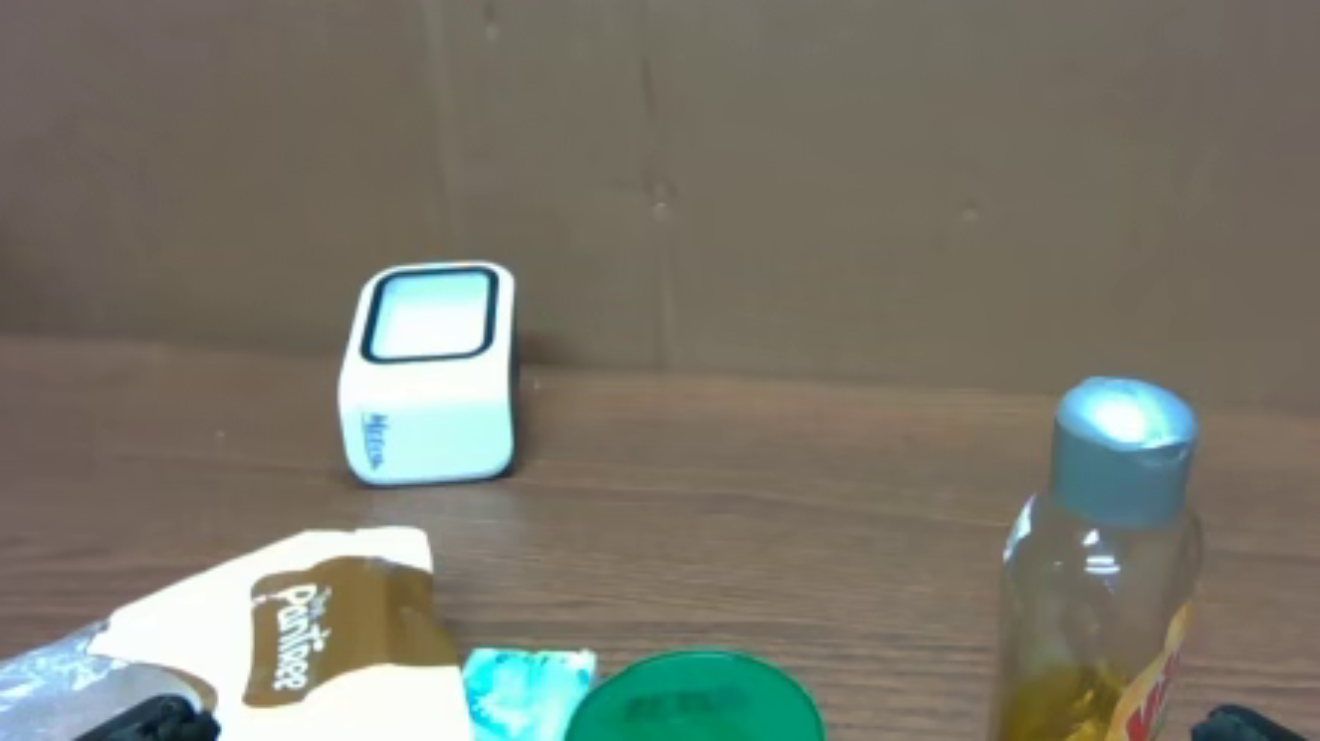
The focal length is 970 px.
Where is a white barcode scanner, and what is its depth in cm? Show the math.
Pixel: (428, 371)
Endpoints: (341, 373), (515, 373)
Apparent size = 515 - 341 = 174 px
Actual size ≈ 9.1 cm
Depth = focal length * actual size / apparent size = 970 * 9.1 / 174 = 50.7 cm
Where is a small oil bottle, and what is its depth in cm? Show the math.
Pixel: (1106, 536)
Endpoints: (1000, 650), (1172, 674)
Apparent size = sqrt((1172 - 1000)^2 + (674 - 650)^2) = 174 px
Actual size ≈ 4.0 cm
Depth = focal length * actual size / apparent size = 970 * 4.0 / 174 = 22.3 cm
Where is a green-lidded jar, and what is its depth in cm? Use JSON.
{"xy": [694, 739], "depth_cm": 23.3}
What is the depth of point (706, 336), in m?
0.644
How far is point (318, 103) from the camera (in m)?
0.636
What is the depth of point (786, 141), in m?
0.578
